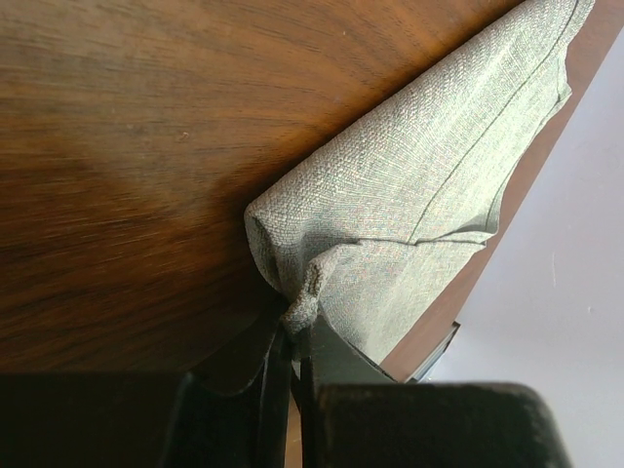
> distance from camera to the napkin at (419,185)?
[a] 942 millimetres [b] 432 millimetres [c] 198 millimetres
[c] 198 millimetres
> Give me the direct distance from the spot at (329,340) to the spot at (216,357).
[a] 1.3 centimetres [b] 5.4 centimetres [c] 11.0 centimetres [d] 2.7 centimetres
[d] 2.7 centimetres
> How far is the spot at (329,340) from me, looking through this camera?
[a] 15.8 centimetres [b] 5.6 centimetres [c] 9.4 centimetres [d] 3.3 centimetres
[c] 9.4 centimetres
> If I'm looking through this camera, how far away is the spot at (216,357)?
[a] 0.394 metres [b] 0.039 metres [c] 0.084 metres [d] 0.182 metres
[c] 0.084 metres
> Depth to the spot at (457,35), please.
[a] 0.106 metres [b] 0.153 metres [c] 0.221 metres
[b] 0.153 metres
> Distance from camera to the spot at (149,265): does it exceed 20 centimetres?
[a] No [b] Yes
[a] No
